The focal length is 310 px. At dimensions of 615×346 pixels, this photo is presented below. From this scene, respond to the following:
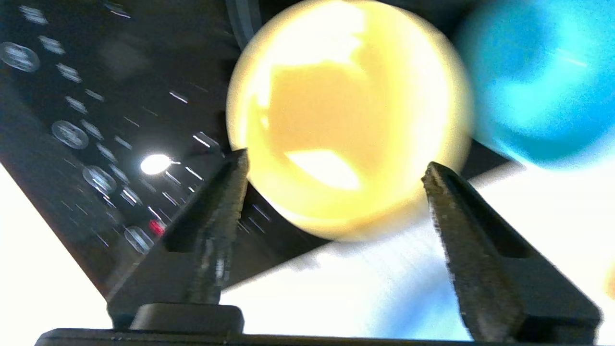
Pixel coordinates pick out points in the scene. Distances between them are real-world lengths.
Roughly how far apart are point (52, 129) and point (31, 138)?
0.01 metres

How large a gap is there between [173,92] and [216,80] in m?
0.03

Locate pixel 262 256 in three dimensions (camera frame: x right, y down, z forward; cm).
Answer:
(-3.4, 5.9, 23.3)

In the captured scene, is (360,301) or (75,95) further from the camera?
(360,301)

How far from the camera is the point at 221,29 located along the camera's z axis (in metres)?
0.18

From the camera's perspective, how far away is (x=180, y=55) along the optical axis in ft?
0.60

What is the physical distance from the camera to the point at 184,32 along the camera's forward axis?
17.9 centimetres

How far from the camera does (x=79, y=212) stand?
0.20 metres

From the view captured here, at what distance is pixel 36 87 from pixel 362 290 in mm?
264

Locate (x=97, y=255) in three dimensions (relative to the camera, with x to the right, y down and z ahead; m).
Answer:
(-0.140, 0.052, 0.206)

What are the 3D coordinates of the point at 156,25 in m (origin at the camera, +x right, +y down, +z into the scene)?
(-0.085, -0.086, 0.175)

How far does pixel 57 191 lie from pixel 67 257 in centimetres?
4.5

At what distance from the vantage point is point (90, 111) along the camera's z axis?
0.607 ft

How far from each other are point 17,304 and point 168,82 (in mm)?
175

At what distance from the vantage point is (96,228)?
20.3 cm

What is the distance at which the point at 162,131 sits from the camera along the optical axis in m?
0.20

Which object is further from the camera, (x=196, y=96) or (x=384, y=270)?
(x=384, y=270)

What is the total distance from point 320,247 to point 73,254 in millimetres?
167

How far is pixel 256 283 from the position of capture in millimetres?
238

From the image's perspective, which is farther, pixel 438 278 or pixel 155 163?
pixel 438 278

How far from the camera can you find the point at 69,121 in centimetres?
18.5
